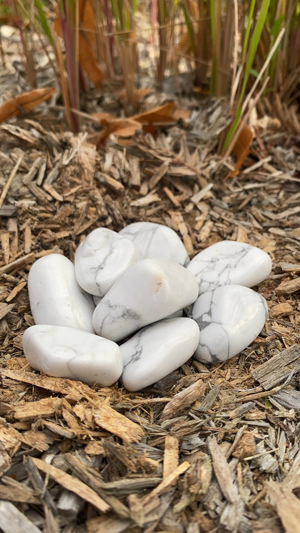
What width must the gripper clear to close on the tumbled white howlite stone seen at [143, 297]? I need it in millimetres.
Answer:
About 20 millimetres across.
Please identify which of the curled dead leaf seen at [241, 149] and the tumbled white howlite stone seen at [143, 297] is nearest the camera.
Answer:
The nearer one is the tumbled white howlite stone.
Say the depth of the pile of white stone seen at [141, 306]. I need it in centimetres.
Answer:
Roughly 22.6 centimetres.
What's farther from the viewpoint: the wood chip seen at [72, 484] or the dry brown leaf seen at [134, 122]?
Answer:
I think the dry brown leaf.
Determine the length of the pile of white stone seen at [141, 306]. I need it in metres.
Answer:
Estimated 0.089 metres.
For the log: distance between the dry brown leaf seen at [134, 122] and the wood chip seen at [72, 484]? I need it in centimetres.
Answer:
~18.0 centimetres
